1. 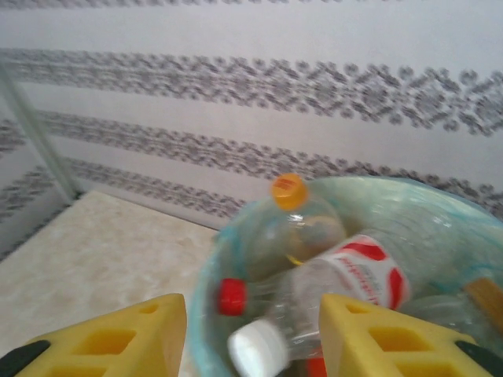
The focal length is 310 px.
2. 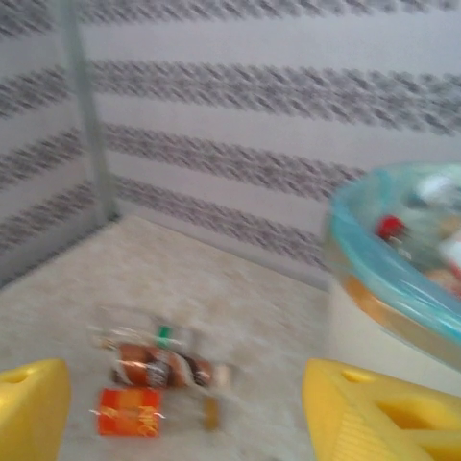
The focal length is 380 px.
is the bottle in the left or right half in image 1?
right
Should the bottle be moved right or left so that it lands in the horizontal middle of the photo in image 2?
right
